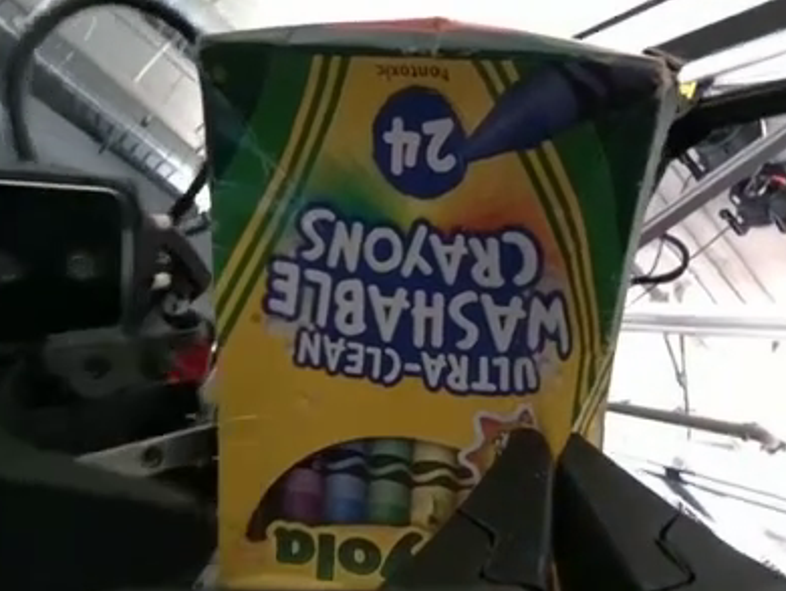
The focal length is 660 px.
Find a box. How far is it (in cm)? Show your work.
Position in the image: (434, 146)
Edge pixels: (218, 310), (623, 295)
Apparent span = √((623 - 218)² + (310 - 295)²) = 405 px
Physical span ≈ 6.8 cm
Distance from the camera = focal length × physical span / apparent span = 660 × 6.8 / 405 = 11.1 cm
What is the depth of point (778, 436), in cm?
355.3
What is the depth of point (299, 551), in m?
0.118
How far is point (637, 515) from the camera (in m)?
0.074
